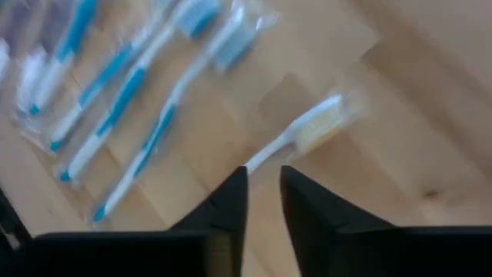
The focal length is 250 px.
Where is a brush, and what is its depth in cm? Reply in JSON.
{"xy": [60, 64], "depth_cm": 19.2}
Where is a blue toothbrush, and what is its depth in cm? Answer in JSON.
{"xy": [233, 39], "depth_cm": 14.5}
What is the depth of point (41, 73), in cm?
19.9
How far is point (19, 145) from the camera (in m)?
0.23
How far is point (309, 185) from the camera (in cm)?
8.5
